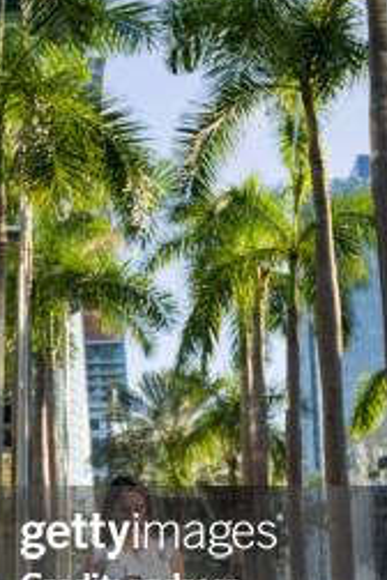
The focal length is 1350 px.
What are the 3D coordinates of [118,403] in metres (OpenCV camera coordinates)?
(-3.43, 5.23, 61.72)

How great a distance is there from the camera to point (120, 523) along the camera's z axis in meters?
6.58

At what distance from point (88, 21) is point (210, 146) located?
548cm

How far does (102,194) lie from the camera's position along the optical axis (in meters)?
23.0

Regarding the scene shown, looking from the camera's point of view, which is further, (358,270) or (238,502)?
(238,502)

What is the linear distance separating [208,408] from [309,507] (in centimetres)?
1498

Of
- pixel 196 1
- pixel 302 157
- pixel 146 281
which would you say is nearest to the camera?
pixel 196 1

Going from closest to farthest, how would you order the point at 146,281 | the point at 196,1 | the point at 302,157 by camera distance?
the point at 196,1 < the point at 302,157 < the point at 146,281

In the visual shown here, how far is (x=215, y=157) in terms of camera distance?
73.3 ft

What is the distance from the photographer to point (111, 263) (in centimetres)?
3246

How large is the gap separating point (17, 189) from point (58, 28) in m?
6.59

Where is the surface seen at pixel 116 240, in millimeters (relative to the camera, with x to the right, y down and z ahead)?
(-1832, -1173, 31983)

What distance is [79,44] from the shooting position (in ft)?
56.5

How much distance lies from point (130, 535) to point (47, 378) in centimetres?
2736

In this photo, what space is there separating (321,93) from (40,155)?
4606mm

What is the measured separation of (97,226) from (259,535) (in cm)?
834

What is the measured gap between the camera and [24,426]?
24.1 metres

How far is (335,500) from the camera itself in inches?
779

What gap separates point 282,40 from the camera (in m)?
18.9

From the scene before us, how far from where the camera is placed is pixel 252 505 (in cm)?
2932

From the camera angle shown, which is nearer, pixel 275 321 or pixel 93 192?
pixel 93 192

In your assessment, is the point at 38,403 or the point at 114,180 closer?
the point at 114,180

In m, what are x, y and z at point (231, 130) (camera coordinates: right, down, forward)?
(0.61, -2.62, 22.25)
